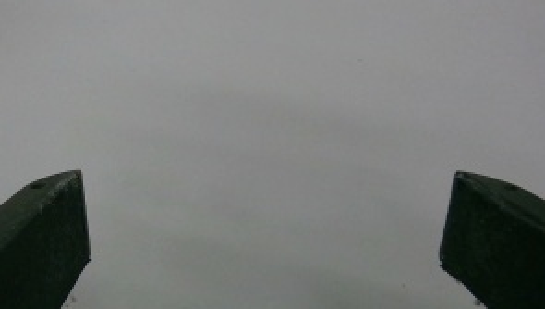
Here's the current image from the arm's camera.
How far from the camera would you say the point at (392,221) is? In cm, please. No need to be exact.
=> 14cm
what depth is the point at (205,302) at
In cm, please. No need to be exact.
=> 12cm
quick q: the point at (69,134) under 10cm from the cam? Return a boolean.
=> false
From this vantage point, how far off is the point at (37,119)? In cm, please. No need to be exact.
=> 15cm
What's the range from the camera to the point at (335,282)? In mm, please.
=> 126mm
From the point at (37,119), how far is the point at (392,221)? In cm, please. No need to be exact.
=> 14cm
